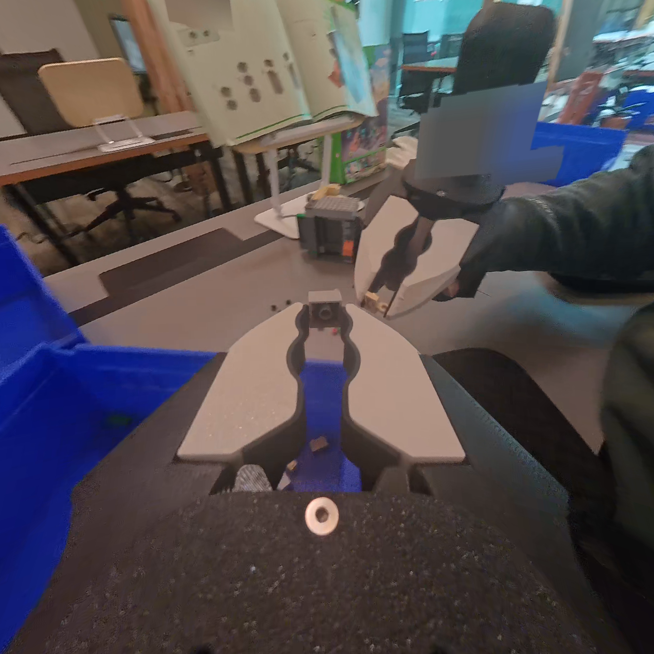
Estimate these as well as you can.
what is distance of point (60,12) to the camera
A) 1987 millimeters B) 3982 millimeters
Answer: B
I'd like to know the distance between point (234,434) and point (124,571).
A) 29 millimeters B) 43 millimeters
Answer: A
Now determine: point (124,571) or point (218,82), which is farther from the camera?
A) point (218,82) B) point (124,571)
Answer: A
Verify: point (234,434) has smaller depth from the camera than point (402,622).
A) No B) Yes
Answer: A
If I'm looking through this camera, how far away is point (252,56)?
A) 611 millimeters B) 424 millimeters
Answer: B
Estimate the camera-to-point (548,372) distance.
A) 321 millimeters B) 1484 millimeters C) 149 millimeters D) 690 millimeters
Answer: A
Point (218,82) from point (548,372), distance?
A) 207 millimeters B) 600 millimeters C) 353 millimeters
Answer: B
